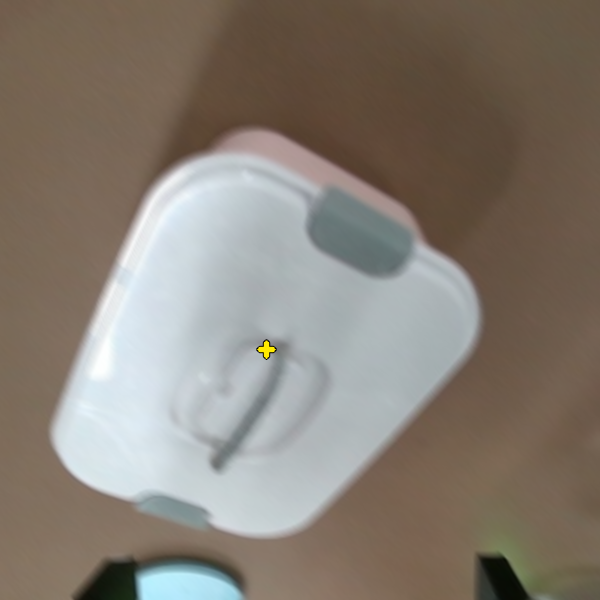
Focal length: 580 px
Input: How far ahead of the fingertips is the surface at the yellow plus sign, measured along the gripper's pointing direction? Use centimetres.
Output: 24.0
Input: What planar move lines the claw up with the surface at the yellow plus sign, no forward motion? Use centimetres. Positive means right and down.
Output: (-4.1, -3.9)
